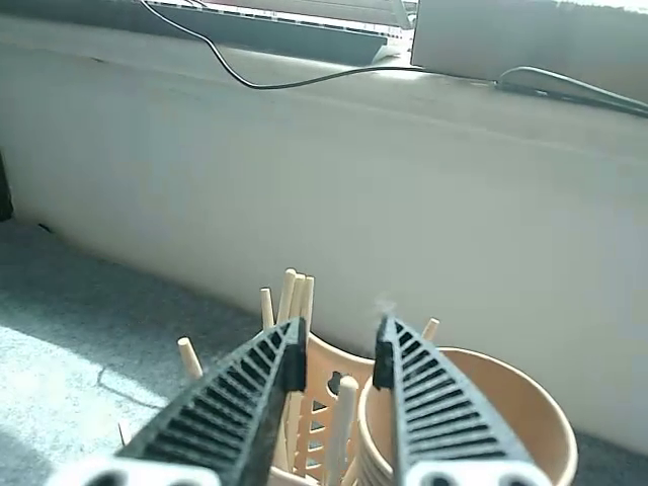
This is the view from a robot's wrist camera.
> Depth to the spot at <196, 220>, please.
Roughly 50.8 cm.
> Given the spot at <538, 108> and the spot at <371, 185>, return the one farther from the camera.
The spot at <371, 185> lies farther out.
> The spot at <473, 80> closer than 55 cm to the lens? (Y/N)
Y
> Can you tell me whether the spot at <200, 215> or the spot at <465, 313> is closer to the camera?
The spot at <465, 313> is nearer.
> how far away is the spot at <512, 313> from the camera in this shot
Its depth is about 39.5 cm.
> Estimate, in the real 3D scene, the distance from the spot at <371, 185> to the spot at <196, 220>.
About 21.7 cm.
